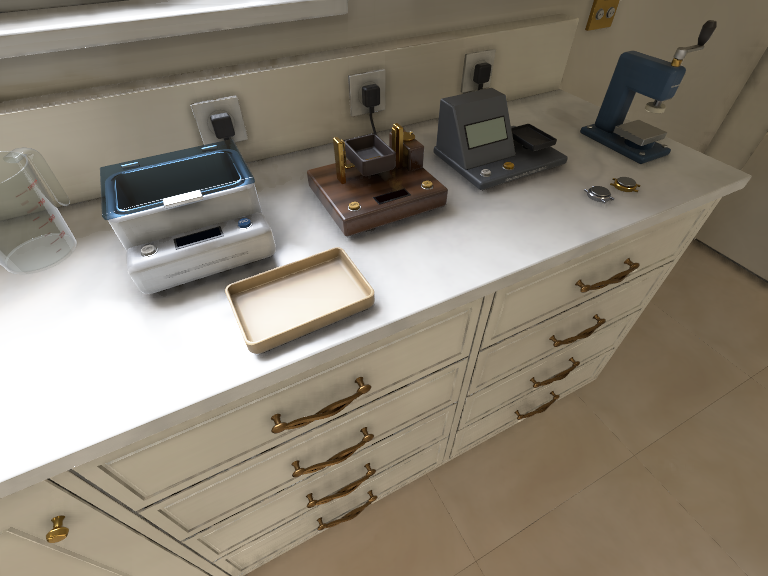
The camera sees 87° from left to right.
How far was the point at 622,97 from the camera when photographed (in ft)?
2.765

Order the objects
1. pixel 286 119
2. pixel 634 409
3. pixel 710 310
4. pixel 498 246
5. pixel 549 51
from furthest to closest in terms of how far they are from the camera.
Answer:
pixel 710 310, pixel 634 409, pixel 549 51, pixel 286 119, pixel 498 246

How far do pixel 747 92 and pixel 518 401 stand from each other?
1676 mm

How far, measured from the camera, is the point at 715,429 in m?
1.347

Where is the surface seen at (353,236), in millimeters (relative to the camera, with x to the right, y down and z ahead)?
(-51, -86, 675)

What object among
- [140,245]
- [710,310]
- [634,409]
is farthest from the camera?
[710,310]

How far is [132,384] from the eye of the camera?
48.2 centimetres

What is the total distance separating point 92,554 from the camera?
60.9 cm

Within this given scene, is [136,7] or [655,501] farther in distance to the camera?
[655,501]

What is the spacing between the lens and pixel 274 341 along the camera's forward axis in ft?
1.657

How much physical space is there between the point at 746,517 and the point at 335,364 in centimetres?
137.5

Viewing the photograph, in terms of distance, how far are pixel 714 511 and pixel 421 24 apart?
1543mm

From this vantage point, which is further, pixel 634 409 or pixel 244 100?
pixel 634 409

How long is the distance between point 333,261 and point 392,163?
0.209 metres

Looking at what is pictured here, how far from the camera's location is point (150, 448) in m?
0.514

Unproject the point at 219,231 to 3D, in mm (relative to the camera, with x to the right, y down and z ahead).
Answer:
(-239, -82, 584)

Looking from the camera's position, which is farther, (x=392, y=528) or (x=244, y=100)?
(x=392, y=528)

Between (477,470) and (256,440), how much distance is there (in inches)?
34.39

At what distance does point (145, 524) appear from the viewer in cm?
62.5

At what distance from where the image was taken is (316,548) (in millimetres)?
1117

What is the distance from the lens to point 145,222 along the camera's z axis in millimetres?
551

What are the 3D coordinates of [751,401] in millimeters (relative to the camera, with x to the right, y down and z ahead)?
(1293, 399, 1417)

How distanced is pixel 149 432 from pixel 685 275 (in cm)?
218.3
